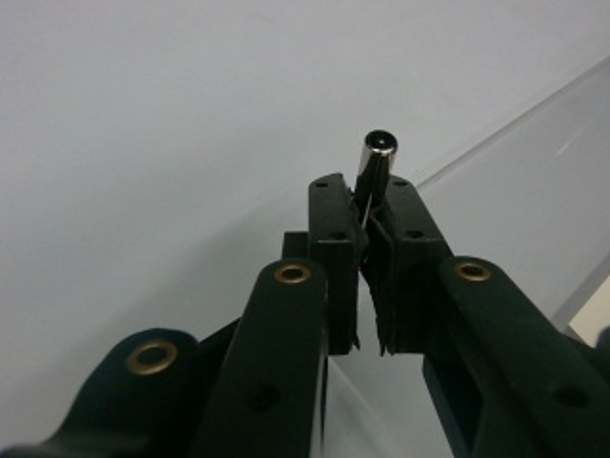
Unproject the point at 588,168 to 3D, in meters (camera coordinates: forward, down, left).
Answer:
(0.181, -0.028, -0.130)

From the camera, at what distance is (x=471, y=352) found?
61 mm

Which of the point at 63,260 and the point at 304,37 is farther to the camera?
the point at 304,37

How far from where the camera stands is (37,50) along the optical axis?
0.15 m

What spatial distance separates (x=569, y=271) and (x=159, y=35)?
18.1cm

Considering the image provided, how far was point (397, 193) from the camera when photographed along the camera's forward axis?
3.93 inches

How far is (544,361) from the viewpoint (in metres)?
0.05

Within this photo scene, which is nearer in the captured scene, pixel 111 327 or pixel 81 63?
pixel 111 327

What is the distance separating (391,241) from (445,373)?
27 mm

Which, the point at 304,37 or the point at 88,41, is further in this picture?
the point at 304,37

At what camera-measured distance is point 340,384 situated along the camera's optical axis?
115mm

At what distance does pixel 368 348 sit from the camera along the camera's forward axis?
12.1 centimetres

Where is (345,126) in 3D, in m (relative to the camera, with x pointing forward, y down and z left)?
(0.160, -0.040, -0.016)

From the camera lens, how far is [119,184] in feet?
0.43

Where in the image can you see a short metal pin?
[374,161]

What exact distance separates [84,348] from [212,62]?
0.361 feet

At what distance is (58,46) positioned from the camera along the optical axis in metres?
0.15

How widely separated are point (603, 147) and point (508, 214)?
0.08 m
